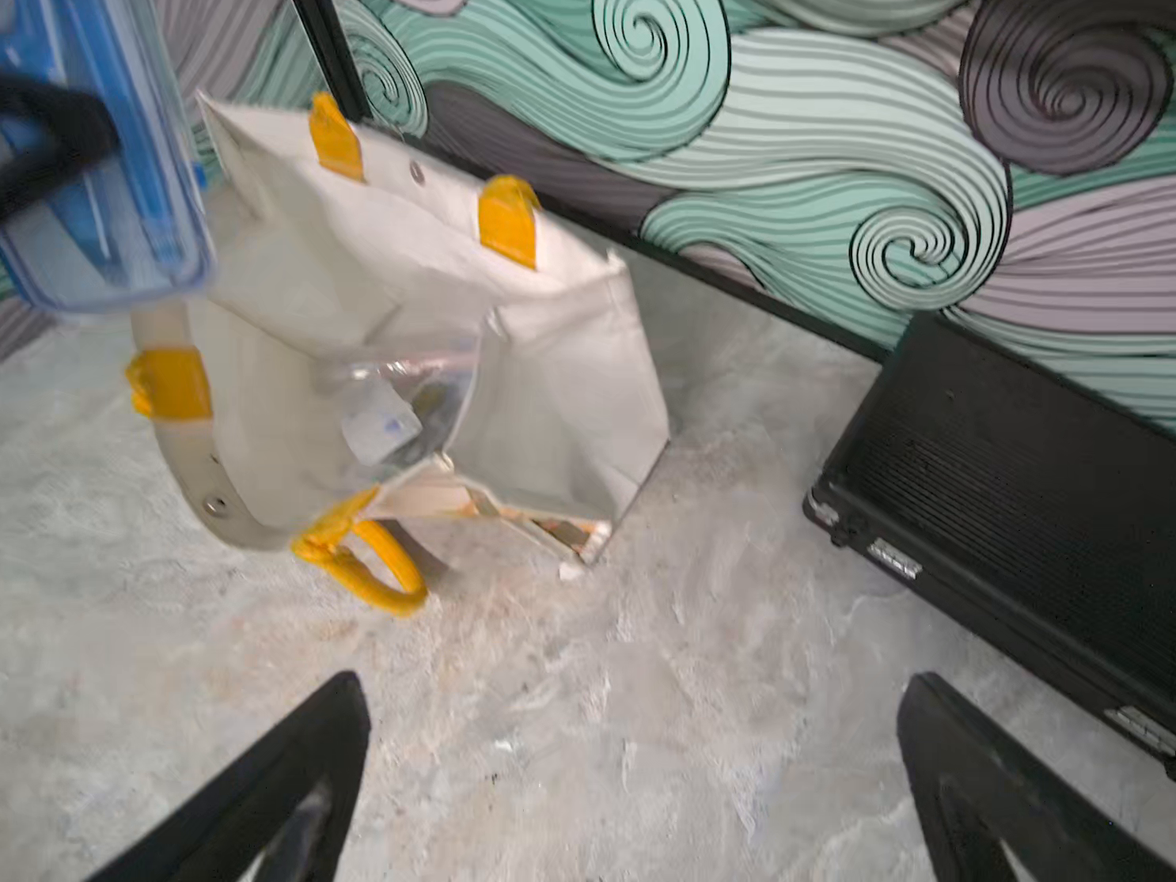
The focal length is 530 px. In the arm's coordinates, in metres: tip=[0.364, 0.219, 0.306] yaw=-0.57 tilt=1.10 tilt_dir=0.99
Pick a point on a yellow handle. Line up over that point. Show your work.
Yellow handle: at (319, 547)
Where the gripper would land: (612, 793)
Offset right in the image ≈ -0.148 m
Offset up in the image ≈ 0.084 m
Image right, in the arm's axes = (cos(yaw), sin(yaw)) = (cos(-0.57), sin(-0.57)) = (0.842, -0.540)
Image up, in the arm's axes = (-sin(yaw), cos(yaw)) = (0.540, 0.842)
Move = offset right × image right + offset up × image up = -0.148 × (0.842, -0.540) + 0.084 × (0.540, 0.842) = (-0.079, 0.151) m
New position = tip + move = (0.364, 0.219) + (-0.079, 0.151) = (0.285, 0.370) m
Length of the move = √((-0.079)² + 0.151²) = 0.170 m
Lined up before moving (within 0.02 m)? 0.170 ≥ 0.02, so no
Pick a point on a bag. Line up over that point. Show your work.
Bag: at (371, 251)
Where the gripper would land: (612, 793)
Offset right in the image ≈ -0.184 m
Offset up in the image ≈ 0.294 m
Image right, in the arm's axes = (cos(yaw), sin(yaw)) = (cos(-0.57), sin(-0.57)) = (0.842, -0.540)
Image up, in the arm's axes = (-sin(yaw), cos(yaw)) = (0.540, 0.842)
Move = offset right × image right + offset up × image up = -0.184 × (0.842, -0.540) + 0.294 × (0.540, 0.842) = (0.004, 0.347) m
New position = tip + move = (0.364, 0.219) + (0.004, 0.347) = (0.368, 0.566) m
Length of the move = √(0.004² + 0.347²) = 0.347 m
Lined up before moving (within 0.02 m)? 0.347 ≥ 0.02, so no
